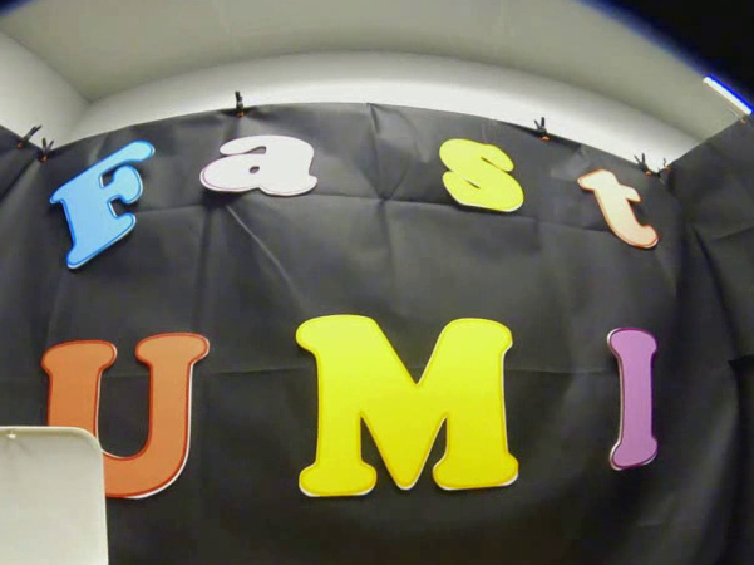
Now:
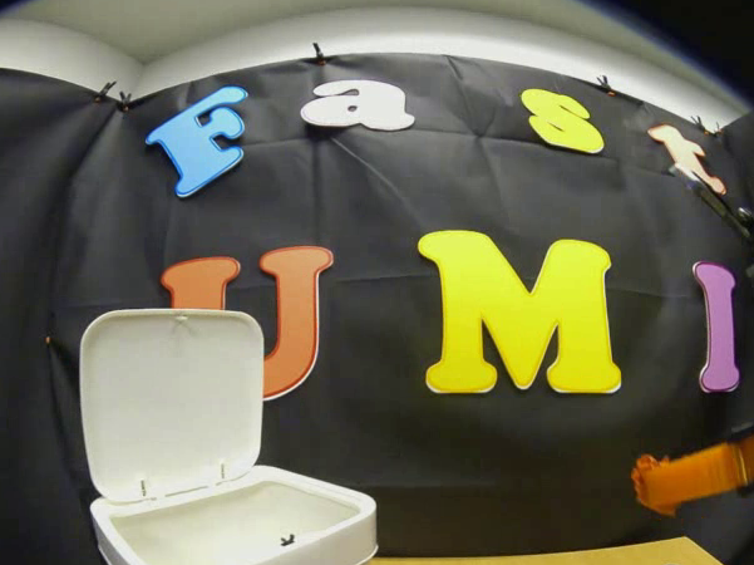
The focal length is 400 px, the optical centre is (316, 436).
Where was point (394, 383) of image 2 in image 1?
[267, 484]
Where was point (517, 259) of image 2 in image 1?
[404, 345]
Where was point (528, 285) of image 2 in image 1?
[415, 375]
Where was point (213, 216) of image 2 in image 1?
[99, 292]
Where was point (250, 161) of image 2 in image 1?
[141, 230]
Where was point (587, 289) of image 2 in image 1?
[482, 374]
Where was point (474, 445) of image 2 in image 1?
[351, 546]
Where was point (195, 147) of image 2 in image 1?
[92, 211]
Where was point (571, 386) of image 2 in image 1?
[460, 482]
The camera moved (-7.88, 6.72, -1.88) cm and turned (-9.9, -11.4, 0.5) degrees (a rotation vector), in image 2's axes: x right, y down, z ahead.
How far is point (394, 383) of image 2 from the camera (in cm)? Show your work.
Match in image 1: (267, 484)
Lens distortion: too large to triangulate
Depth by eye ~ 58.9 cm
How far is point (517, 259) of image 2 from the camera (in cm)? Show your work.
Match in image 1: (404, 345)
Lens distortion: too large to triangulate
Depth by eye ~ 52.0 cm
